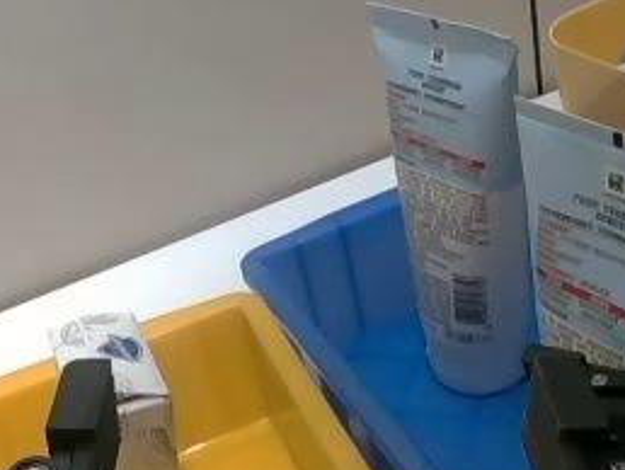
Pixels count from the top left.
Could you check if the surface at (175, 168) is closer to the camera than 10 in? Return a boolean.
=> false
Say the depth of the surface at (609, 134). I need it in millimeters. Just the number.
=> 257
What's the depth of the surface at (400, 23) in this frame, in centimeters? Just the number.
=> 34.5
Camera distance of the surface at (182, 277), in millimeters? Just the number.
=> 544
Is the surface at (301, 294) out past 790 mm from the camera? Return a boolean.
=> false
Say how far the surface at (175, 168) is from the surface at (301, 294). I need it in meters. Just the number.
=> 0.140
